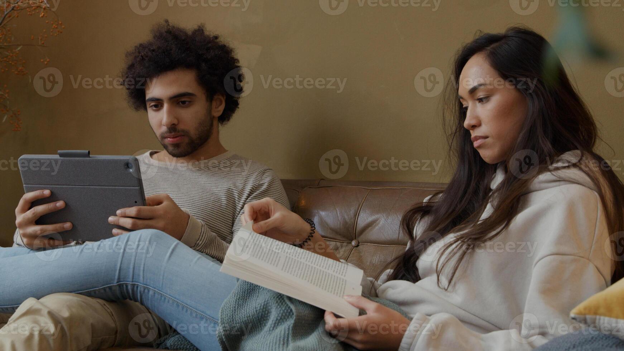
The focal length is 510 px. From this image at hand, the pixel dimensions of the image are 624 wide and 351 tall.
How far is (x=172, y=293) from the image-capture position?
102 cm

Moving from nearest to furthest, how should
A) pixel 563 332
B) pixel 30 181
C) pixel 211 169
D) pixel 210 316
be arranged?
1. pixel 563 332
2. pixel 210 316
3. pixel 30 181
4. pixel 211 169

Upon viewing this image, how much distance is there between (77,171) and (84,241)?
0.66 feet

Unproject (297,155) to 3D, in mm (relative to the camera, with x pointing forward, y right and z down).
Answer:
(2023, -57, -80)

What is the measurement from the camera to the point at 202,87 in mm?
1769

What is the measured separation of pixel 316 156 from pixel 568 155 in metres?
1.08

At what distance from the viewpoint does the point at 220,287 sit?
982 mm

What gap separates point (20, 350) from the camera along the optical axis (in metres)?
0.83

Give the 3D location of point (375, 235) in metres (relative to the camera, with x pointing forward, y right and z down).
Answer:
(1.61, 0.20, 0.19)

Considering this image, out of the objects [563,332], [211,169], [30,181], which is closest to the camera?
[563,332]

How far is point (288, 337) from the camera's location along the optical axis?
2.72ft

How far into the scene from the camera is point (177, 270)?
1025 millimetres

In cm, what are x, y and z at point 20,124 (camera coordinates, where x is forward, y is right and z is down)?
(234, -133, -23)

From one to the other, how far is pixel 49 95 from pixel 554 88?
216 cm

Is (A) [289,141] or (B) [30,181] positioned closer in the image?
(B) [30,181]

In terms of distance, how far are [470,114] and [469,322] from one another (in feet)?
1.48

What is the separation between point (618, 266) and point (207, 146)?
1285mm

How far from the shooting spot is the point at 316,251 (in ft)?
3.90

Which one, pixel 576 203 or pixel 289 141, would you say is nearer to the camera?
pixel 576 203

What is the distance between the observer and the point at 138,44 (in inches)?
81.0

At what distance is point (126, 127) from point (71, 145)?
306 mm

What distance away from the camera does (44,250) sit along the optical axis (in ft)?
4.35

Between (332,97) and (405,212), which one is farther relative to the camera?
(332,97)
